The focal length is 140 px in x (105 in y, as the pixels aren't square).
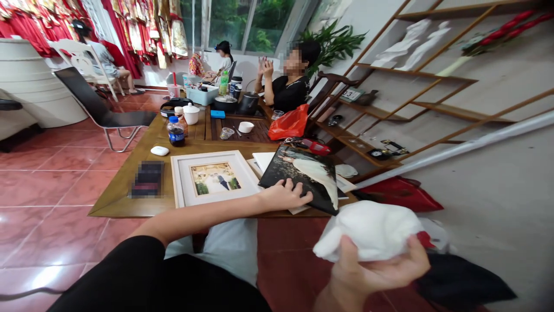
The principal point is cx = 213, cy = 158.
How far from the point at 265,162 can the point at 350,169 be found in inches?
65.79

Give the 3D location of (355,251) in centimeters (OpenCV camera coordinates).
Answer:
(21.3, 18.5, 20.8)

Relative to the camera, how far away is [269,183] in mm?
384

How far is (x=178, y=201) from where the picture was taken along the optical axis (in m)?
0.359

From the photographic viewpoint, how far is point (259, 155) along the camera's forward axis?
1.764 feet

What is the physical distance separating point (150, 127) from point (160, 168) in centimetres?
33.6

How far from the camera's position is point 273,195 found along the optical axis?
0.308 meters

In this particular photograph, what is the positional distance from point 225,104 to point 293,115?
0.473 metres

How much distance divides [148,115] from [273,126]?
5.029 ft

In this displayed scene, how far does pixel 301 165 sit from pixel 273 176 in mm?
133

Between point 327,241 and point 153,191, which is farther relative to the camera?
point 153,191

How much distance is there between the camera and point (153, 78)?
3180 mm

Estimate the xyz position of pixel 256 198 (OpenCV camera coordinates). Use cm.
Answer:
(9.3, 11.4, 30.1)

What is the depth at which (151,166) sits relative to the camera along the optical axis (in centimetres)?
49.3

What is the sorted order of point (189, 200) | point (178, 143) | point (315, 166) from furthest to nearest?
point (178, 143)
point (315, 166)
point (189, 200)

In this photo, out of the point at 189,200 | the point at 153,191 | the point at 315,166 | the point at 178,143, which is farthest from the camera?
the point at 178,143

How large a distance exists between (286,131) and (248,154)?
321mm

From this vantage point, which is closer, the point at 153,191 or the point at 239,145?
the point at 153,191

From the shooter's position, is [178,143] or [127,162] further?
[178,143]

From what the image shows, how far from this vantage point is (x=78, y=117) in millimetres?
1878

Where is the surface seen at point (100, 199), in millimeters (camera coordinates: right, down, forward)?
(-306, 143, 375)

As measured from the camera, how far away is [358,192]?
4.489 feet

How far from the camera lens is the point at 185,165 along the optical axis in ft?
1.552
